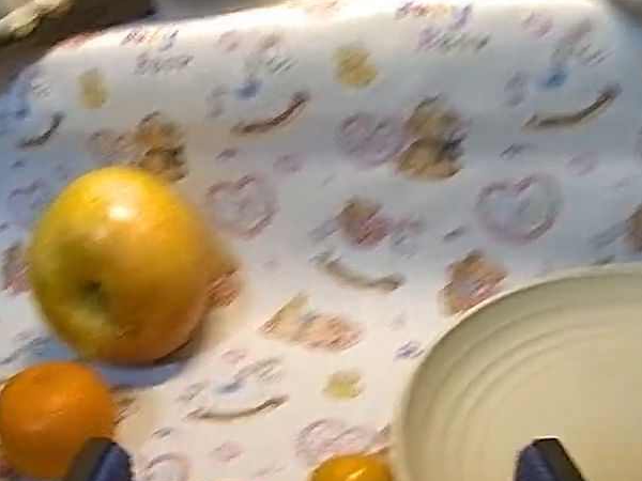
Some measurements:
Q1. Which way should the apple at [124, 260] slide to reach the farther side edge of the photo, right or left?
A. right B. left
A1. A

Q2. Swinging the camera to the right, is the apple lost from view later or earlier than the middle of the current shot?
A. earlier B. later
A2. A

